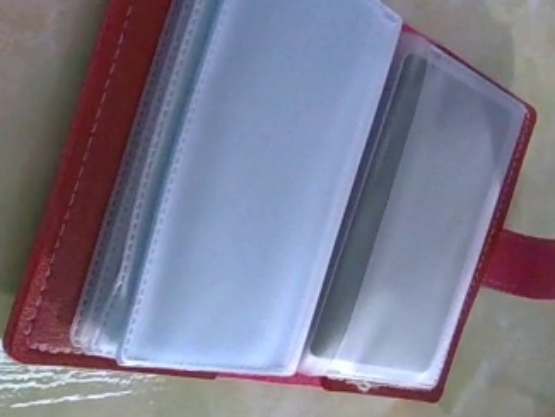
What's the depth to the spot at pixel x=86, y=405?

5.8 inches.

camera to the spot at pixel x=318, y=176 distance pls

6.4 inches.

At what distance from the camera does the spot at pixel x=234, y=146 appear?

5.6 inches.

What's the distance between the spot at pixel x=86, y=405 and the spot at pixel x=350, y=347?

2.9 inches.

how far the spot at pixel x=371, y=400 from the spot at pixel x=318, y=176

3.6 inches.

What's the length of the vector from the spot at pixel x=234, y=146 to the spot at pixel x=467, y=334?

5.6 inches.

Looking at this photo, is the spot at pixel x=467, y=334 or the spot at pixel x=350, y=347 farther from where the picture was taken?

The spot at pixel x=467, y=334.

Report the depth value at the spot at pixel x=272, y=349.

6.4 inches.

